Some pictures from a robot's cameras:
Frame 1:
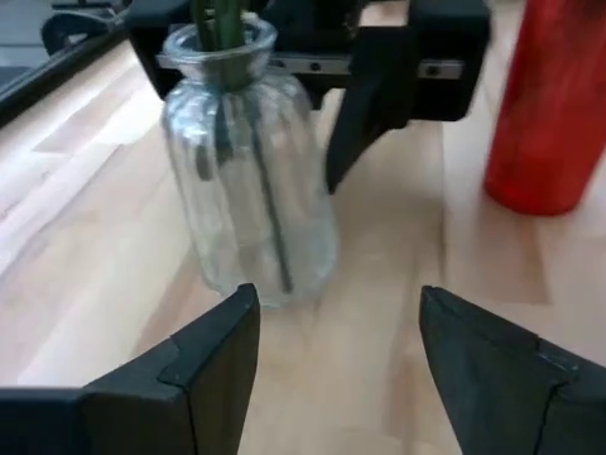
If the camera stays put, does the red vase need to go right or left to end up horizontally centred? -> left
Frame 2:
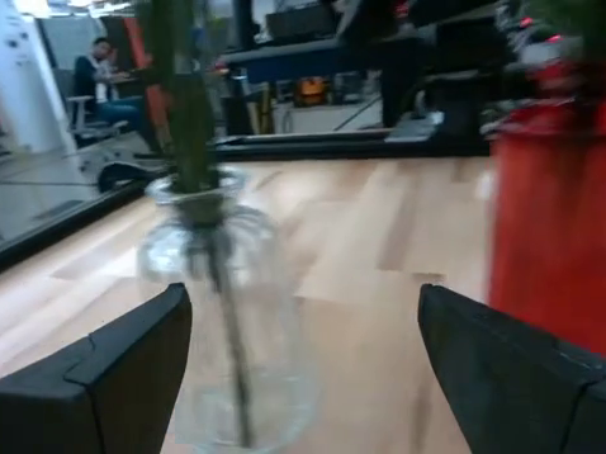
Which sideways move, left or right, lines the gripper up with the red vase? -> right
